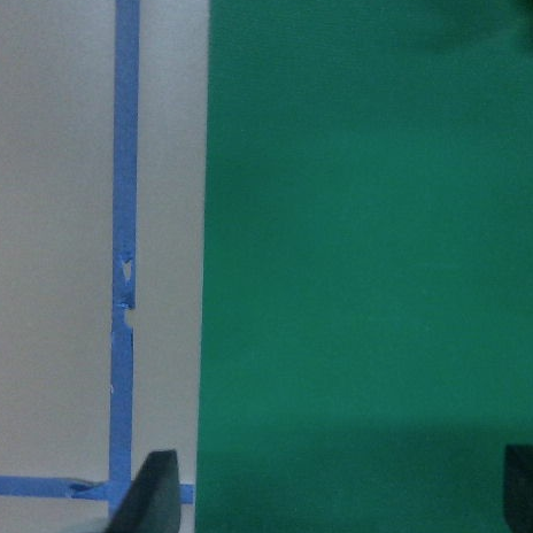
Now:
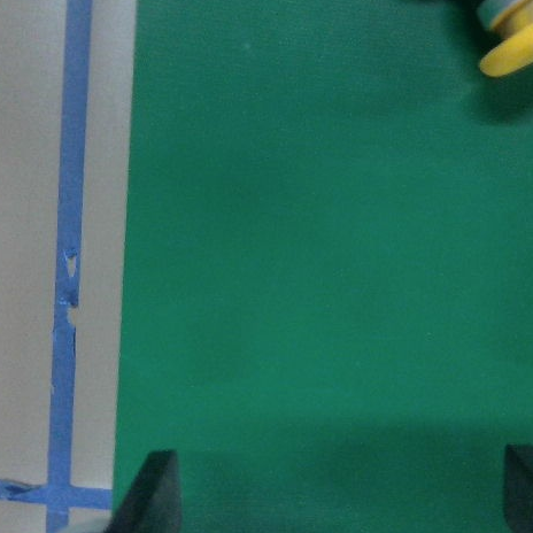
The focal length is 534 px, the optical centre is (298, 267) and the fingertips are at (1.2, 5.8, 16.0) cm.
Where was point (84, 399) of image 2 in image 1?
[143, 398]
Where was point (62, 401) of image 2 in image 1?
[122, 401]
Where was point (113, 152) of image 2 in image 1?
[165, 152]
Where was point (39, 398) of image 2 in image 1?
[100, 398]
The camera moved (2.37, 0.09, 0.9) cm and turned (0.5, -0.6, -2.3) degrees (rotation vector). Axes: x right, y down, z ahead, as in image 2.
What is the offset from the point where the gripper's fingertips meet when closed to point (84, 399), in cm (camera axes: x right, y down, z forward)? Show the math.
Match in image 1: (143, 398)
Lens distortion: small
Without the rotation = (143, 398) rotated by (-0.5, 0.6, 2.3) degrees = (144, 396)
Disparity in x = 144 - 84 = 60 px
Pixels from centre = 144 - 298 = -154 px
Depth = (focal length · move right - pixels from centre · move ahead) / disparity = (534 · 2.37 - (-154) · 0.9) / 60 = (1265.58 - (-138.6)) / 60 = 1404.18 / 60 = 23.4 cm
Right of the camera = (x - centre x) · depth / focal length = (84 - 298) · 23.4 / 534 = -9.4 cm
Down from the camera = (y - centre y) · depth / focal length = (399 - 267) · 23.4 / 534 = 5.8 cm
Offset = (right, down, depth) - fingertips = (-9.4, 5.8, 23.4) - (1.2, 5.8, 16.0) = (-10.6, 0.0, 7.4) cm
Between the fingers? no
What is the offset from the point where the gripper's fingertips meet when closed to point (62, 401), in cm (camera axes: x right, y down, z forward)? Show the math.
Match in image 1: (122, 401)
Lens distortion: small
Without the rotation = (122, 401) rotated by (-0.5, 0.6, 2.3) degrees = (122, 398)
Disparity in x = 122 - 62 = 60 px
Pixels from centre = 122 - 298 = -176 px
Depth = (focal length · move right - pixels from centre · move ahead) / disparity = (534 · 2.37 - (-176) · 0.9) / 60 = (1265.58 - (-158.4)) / 60 = 1423.98 / 60 = 23.7 cm
Right of the camera = (x - centre x) · depth / focal length = (62 - 298) · 23.7 / 534 = -10.5 cm
Down from the camera = (y - centre y) · depth / focal length = (401 - 267) · 23.7 / 534 = 5.9 cm
Offset = (right, down, depth) - fingertips = (-10.5, 5.9, 23.7) - (1.2, 5.8, 16.0) = (-11.7, 0.1, 7.7) cm
Between the fingers? no
